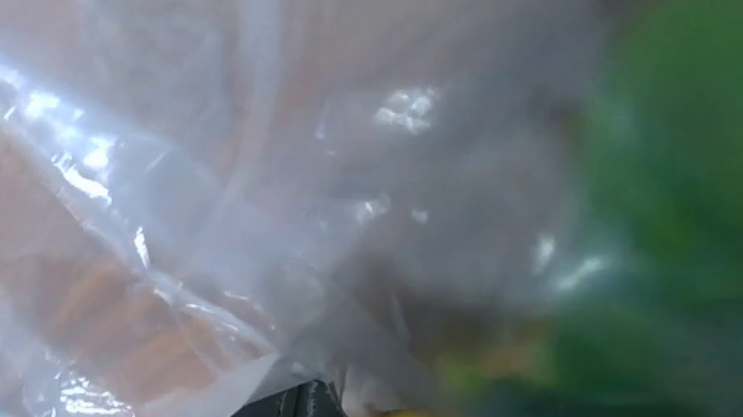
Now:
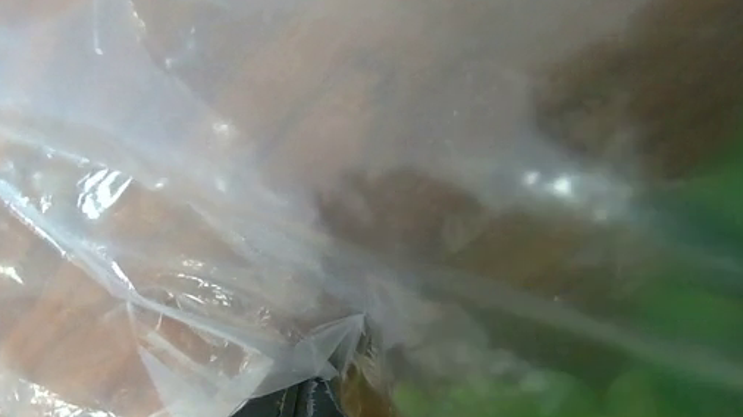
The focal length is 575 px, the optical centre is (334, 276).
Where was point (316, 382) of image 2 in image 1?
on the gripper
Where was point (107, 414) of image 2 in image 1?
out of view
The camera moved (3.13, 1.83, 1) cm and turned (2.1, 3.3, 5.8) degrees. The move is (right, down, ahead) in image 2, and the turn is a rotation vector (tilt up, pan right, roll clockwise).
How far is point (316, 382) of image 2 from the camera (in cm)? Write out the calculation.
Match in image 1: it moves with the camera, so can't triangulate
Depth: about 12.2 cm
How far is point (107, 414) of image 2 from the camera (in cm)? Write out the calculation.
Match in image 1: out of view, so can't triangulate
Depth: about 18.7 cm
